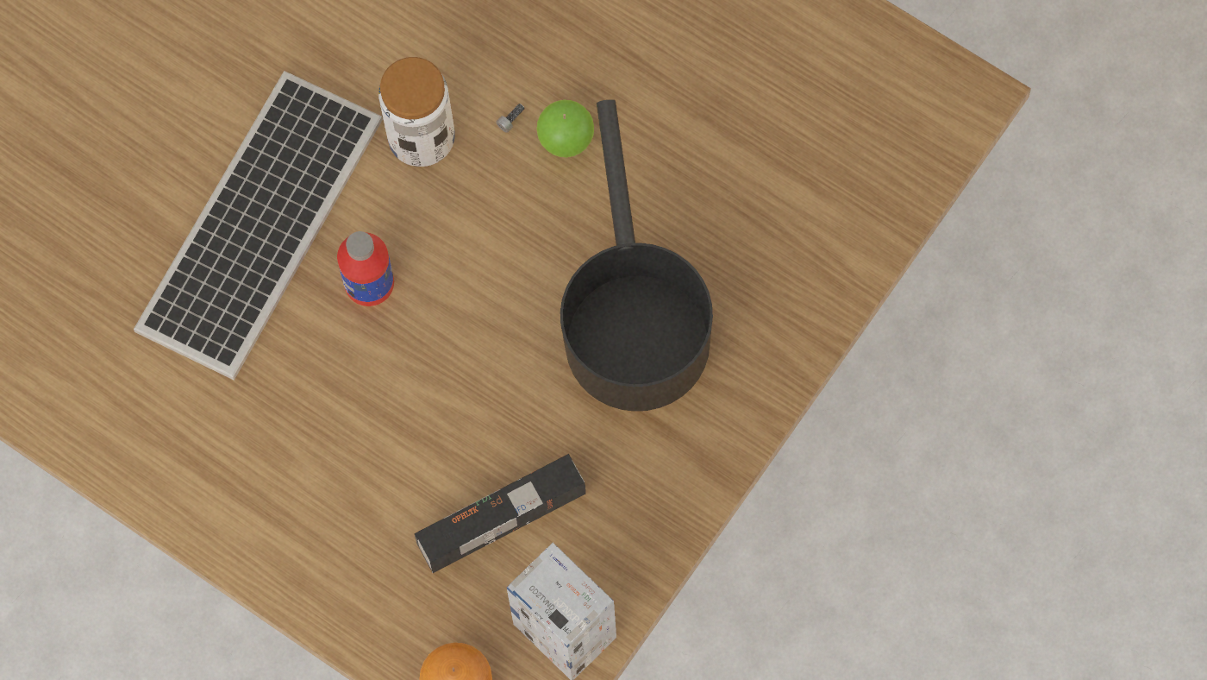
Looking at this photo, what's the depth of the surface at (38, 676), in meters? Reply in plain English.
4.71 m.
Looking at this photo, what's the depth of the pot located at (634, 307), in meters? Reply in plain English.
3.89 m.
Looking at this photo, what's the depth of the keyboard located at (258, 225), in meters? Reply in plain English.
3.92 m.
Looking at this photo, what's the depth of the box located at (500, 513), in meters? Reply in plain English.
3.78 m.
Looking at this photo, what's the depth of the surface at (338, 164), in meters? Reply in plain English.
3.95 m.
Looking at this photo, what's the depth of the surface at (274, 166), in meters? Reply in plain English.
3.95 m.
